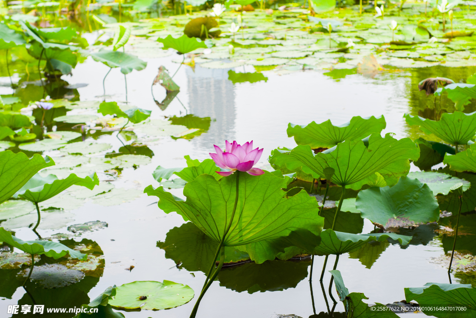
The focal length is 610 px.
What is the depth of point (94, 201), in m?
2.722
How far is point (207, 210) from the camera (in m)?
1.807
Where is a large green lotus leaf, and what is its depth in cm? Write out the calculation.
Location: (251, 207)
Endpoints: (145, 191), (320, 217)
Size in pixels = √((320 - 145)² + (217 - 191)²) = 177 px
Physical size ≈ 53.0 cm
Depth = focal length · physical size / size in pixels = 610 · 53.0 / 177 = 182.7 cm
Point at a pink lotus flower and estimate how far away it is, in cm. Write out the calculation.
Location: (237, 158)
Endpoints: (210, 155), (258, 159)
Size in pixels = √((258 - 210)² + (159 - 155)²) = 48 px
Physical size ≈ 14.0 cm
Depth = focal length · physical size / size in pixels = 610 · 14.0 / 48 = 177.9 cm
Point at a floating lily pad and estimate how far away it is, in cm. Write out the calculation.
Location: (152, 295)
Endpoints: (109, 301), (194, 293)
Size in pixels = √((194 - 109)² + (301 - 293)²) = 85 px
Physical size ≈ 28.0 cm
Depth = focal length · physical size / size in pixels = 610 · 28.0 / 85 = 200.9 cm
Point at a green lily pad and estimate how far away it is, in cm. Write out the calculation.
Location: (335, 132)
Endpoints: (288, 136), (386, 124)
Size in pixels = √((386 - 288)² + (136 - 124)²) = 99 px
Physical size ≈ 42.6 cm
Depth = focal length · physical size / size in pixels = 610 · 42.6 / 99 = 262.5 cm
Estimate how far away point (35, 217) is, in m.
2.567
